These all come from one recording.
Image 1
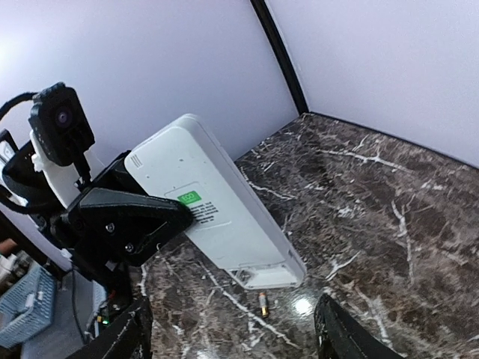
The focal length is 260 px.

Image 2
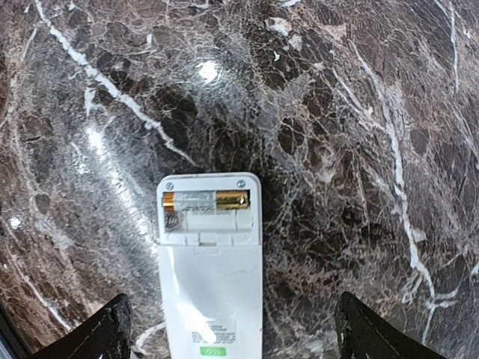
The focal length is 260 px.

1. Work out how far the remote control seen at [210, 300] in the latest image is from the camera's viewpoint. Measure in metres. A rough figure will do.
0.12 meters
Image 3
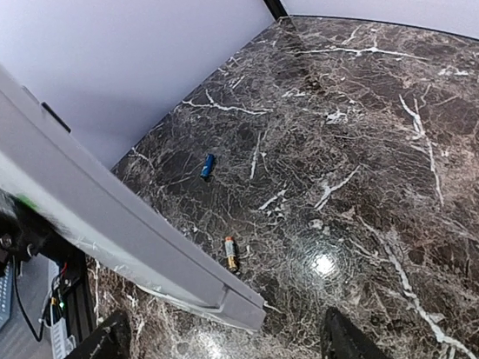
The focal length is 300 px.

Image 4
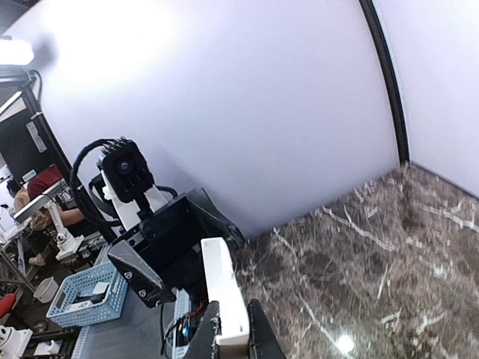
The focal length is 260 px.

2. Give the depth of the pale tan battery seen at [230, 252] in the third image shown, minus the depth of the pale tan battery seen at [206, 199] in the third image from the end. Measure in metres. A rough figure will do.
0.21 meters
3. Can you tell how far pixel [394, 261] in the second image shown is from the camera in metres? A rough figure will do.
0.13 meters
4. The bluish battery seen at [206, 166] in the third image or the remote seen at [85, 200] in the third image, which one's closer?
The remote
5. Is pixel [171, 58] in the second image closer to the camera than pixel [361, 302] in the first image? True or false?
True
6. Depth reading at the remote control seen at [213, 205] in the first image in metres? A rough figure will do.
0.14 meters
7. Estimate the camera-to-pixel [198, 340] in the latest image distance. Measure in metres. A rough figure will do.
0.06 meters
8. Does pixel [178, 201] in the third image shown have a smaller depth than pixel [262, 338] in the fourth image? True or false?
False
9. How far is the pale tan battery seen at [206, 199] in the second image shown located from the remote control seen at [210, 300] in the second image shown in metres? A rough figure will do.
0.05 meters
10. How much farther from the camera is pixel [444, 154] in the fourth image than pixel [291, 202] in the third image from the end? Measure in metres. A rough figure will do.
0.43 meters
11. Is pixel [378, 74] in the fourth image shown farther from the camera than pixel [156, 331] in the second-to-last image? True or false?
True
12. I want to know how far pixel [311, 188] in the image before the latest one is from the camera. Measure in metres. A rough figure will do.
0.34 meters
